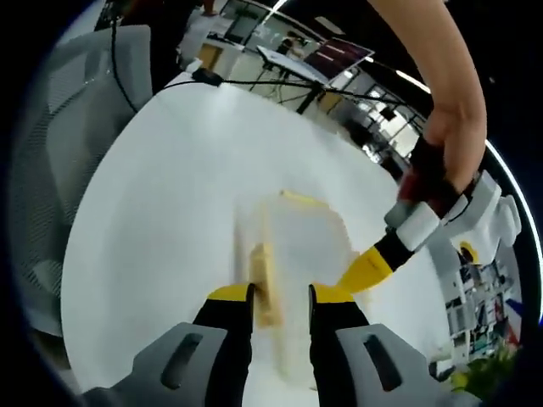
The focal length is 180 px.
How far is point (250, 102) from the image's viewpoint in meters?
0.448

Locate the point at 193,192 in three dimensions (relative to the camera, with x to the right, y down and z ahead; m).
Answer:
(-0.103, -0.018, 0.201)

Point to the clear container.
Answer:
[297, 254]

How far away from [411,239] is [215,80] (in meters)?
0.561

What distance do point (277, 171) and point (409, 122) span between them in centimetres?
588.5

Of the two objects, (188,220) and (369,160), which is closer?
(188,220)

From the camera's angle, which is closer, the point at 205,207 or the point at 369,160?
the point at 205,207

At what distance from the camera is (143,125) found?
0.207m

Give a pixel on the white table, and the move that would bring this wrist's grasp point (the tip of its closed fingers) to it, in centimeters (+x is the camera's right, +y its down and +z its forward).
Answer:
[170, 195], offset (-13.7, -6.8, 5.3)

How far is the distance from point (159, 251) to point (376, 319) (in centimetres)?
33.6

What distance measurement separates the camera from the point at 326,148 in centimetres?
52.2

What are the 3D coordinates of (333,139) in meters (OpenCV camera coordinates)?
(0.207, -0.257, 0.633)

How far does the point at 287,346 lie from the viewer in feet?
0.490

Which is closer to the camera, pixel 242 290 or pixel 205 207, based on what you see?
pixel 242 290

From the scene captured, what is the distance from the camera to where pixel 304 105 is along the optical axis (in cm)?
79.5

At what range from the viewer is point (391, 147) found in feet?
13.816

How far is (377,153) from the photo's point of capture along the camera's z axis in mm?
4320

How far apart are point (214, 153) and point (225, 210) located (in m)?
0.105

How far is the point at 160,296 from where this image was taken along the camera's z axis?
0.120 meters
